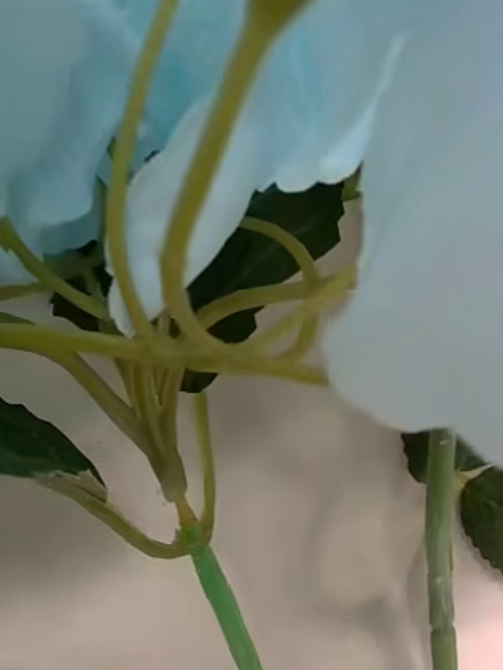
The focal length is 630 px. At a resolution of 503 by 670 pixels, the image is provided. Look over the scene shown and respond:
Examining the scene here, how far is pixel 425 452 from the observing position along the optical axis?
13.7cm

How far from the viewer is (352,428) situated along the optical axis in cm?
13.8

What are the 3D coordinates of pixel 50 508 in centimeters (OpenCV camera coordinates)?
(-3.6, 3.1, 10.6)

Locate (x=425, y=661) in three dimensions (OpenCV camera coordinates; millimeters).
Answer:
(39, 73, 136)

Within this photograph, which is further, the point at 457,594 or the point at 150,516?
the point at 457,594

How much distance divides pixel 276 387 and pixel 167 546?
39 millimetres

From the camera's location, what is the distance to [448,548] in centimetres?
13.7

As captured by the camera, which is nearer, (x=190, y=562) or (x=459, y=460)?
(x=190, y=562)

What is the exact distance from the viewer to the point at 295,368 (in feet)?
0.43

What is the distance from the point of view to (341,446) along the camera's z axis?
13.6cm

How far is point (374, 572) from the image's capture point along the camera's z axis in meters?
0.13

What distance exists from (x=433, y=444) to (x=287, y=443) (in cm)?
3.1

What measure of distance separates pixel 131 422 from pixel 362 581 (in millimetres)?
63

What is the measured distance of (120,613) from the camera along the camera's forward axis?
10.8 cm

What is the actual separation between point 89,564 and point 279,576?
0.129 feet

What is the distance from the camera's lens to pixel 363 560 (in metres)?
0.13

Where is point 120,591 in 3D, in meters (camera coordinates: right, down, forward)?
(-0.024, 0.047, 0.109)

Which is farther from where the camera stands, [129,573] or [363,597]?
[363,597]

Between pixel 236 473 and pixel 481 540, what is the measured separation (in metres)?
0.06

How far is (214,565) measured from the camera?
117 millimetres

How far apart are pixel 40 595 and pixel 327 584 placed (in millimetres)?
59
